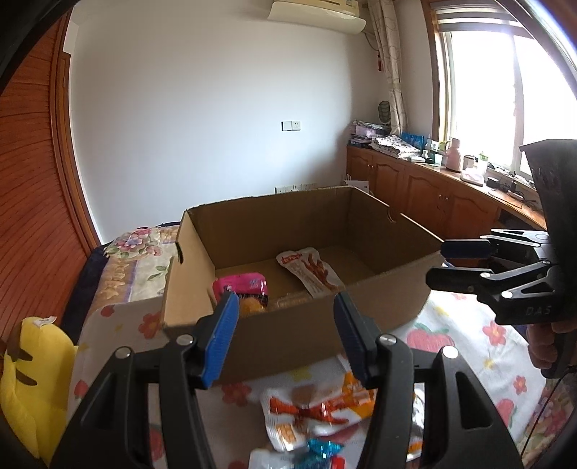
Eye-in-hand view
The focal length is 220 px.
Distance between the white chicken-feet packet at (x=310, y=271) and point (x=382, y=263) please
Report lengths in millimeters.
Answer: 120 millimeters
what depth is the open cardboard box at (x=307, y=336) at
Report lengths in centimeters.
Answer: 18.5 centimeters
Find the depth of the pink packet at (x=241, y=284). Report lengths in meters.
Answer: 0.302 meters
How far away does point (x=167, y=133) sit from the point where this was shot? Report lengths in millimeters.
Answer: 1418 millimeters
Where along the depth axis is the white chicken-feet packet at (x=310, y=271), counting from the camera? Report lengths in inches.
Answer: 13.7 inches
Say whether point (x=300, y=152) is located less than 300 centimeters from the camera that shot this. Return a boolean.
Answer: True
